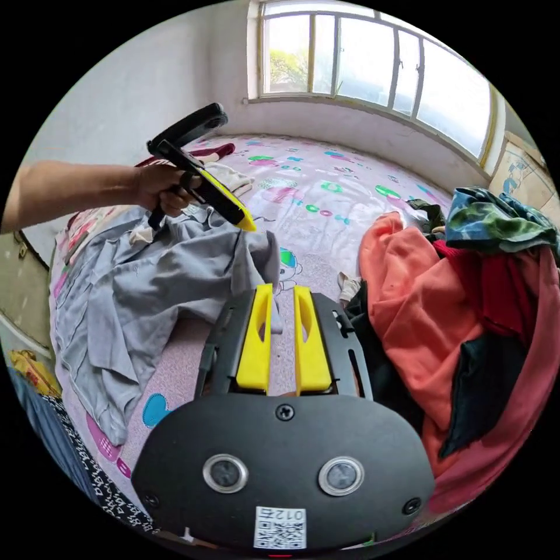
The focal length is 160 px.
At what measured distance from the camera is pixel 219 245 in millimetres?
319

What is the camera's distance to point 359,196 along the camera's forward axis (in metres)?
0.572

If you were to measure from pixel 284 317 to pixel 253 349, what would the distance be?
223 millimetres

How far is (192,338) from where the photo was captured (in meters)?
0.264

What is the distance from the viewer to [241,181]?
20.22 inches

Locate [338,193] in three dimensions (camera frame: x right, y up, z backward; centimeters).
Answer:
(23.0, 36.5, -56.9)

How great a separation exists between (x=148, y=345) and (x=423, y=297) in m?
0.483

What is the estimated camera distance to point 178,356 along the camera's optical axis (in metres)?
0.244

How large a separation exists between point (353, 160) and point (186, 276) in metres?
1.325

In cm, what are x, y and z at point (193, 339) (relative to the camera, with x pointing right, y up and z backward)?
(-16.0, -9.9, -26.3)

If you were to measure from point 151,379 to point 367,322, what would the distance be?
16.05 inches

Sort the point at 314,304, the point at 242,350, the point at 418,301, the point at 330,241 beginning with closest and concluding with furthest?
the point at 242,350 < the point at 314,304 < the point at 418,301 < the point at 330,241

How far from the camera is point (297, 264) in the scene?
0.362 meters

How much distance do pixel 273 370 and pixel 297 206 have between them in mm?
471

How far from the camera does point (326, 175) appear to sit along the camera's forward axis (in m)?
0.673

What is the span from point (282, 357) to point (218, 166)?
686mm

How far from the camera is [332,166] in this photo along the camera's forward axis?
2.535 feet

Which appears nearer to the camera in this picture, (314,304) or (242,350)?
(242,350)

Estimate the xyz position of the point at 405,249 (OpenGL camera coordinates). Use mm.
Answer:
(268, 76, -285)

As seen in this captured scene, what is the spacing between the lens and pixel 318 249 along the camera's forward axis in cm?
38.9

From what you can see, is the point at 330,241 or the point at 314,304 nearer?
the point at 314,304

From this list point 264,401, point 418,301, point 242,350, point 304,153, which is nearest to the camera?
point 264,401

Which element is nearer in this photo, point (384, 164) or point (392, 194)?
point (392, 194)
